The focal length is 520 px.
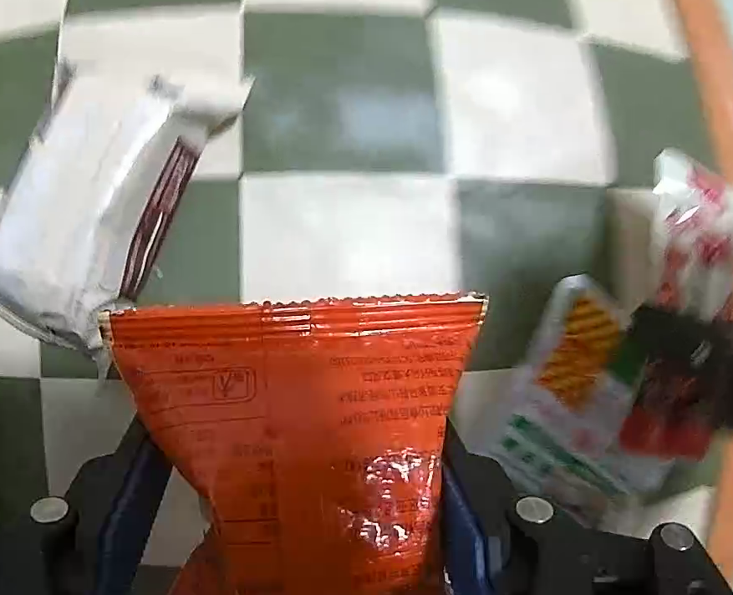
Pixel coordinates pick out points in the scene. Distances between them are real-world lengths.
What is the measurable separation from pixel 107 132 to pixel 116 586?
0.139 m

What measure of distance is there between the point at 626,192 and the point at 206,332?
0.194 metres

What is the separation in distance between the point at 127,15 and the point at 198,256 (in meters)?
0.107

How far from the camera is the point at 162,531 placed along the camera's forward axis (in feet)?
0.554

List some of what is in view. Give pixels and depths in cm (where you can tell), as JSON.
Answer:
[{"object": "green-and-cream checkered mat", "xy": [352, 109], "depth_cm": 18.4}, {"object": "orange snack bag", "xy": [297, 460], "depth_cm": 9.0}, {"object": "red-and-white packet", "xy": [699, 226]}, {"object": "white packet", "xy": [93, 218], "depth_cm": 14.6}, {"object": "green-and-white packet", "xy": [569, 402], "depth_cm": 19.8}]

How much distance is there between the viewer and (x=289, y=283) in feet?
0.585

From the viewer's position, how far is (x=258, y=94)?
17.8 centimetres

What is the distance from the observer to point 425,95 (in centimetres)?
18.9

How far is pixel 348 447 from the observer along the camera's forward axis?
0.301ft

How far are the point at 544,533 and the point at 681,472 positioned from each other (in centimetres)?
19.3

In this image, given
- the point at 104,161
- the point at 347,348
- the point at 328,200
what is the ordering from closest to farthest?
the point at 347,348
the point at 104,161
the point at 328,200

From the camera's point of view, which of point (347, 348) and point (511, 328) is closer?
point (347, 348)

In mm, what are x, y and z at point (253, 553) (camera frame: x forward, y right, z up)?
(87, -20, -49)

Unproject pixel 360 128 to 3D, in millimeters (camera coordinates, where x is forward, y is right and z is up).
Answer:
(184, -1, 63)

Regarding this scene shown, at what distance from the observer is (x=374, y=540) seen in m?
0.091

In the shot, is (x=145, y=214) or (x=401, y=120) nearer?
(x=145, y=214)

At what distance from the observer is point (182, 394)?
8.9cm

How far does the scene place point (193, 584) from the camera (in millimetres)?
92
